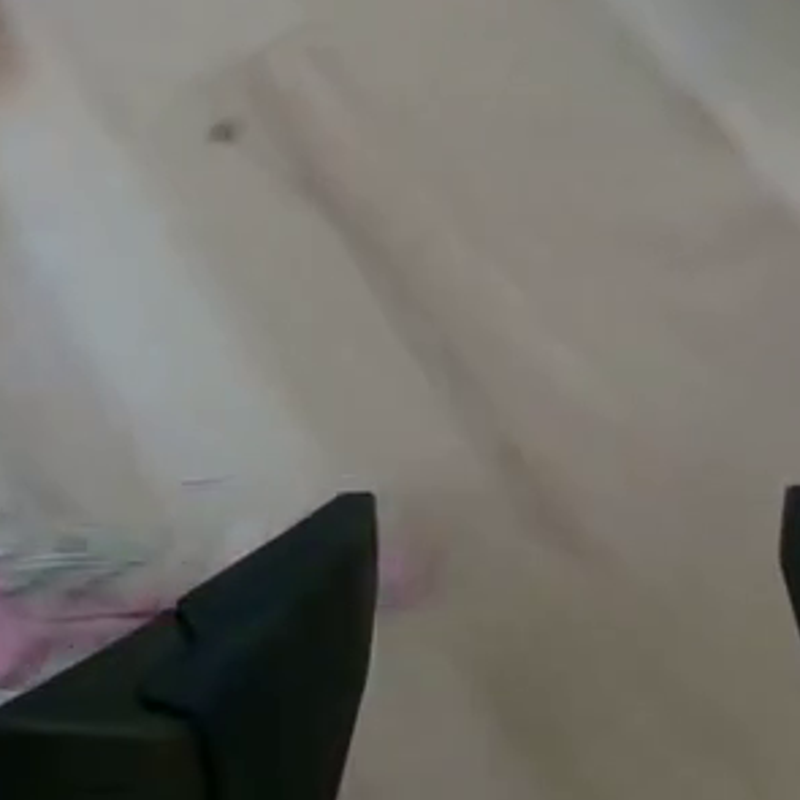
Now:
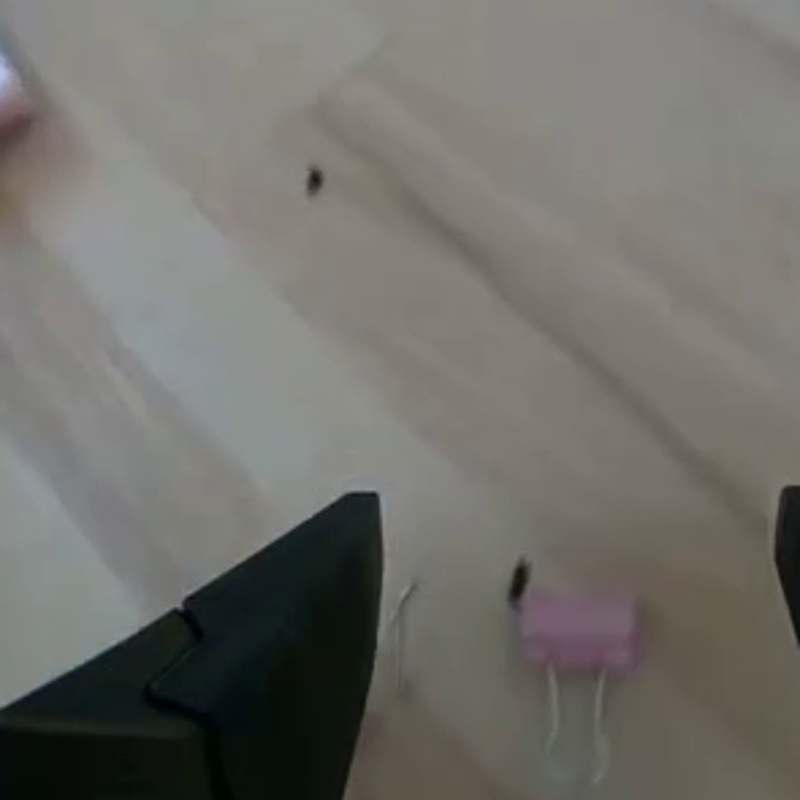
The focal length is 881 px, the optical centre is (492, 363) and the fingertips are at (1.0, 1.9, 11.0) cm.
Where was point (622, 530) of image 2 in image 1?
[426, 490]
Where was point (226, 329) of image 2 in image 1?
[118, 256]
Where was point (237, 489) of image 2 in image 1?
[103, 409]
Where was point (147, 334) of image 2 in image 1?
[49, 246]
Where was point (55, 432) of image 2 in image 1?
out of view
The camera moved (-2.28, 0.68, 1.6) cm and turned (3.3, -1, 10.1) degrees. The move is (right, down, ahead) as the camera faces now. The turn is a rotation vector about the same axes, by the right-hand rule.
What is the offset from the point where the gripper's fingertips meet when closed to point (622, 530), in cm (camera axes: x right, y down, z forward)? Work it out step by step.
Same point in image 1: (426, 490)
Lens distortion: small
With the camera's turn undone = (426, 490) rotated by (-3.3, 1, -10.1) degrees = (469, 550)
Disparity in x = 469 - 622 = -153 px
Pixels from centre = 469 - 492 = -23 px
Depth = (focal length * move right - pixels from centre * move ahead) / disparity = (881 * (-2.28) - (-23) * 1.6) / (-153) = (-2008.68 - (-36.8)) / (-153) = -1971.88 / (-153) = 12.9 cm
Right of the camera = (x - centre x) * depth / focal length = (622 - 492) * 12.9 / 881 = 1.9 cm
Down from the camera = (y - centre y) * depth / focal length = (530 - 363) * 12.9 / 881 = 2.4 cm
Offset = (right, down, depth) - fingertips = (1.9, 2.4, 12.9) - (1.0, 1.9, 11.0) = (0.9, 0.5, 1.9) cm
Between the fingers? no
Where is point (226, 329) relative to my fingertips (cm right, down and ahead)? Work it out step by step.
Same point in image 1: (118, 256)
Lens distortion: small
With the camera's turn undone = (118, 256) rotated by (-3.3, 1, -10.1) degrees = (129, 373)
Disparity in x = 129 - 226 = -97 px
Pixels from centre = 129 - 492 = -363 px
Depth = (focal length * move right - pixels from centre * move ahead) / disparity = (881 * (-2.28) - (-363) * 1.6) / (-97) = (-2008.68 - (-580.8)) / (-97) = -1427.88 / (-97) = 14.7 cm
Right of the camera = (x - centre x) * depth / focal length = (226 - 492) * 14.7 / 881 = -4.4 cm
Down from the camera = (y - centre y) * depth / focal length = (329 - 363) * 14.7 / 881 = -0.6 cm
Offset = (right, down, depth) - fingertips = (-4.4, -0.6, 14.7) - (1.0, 1.9, 11.0) = (-5.4, -2.5, 3.7) cm
Between the fingers? no
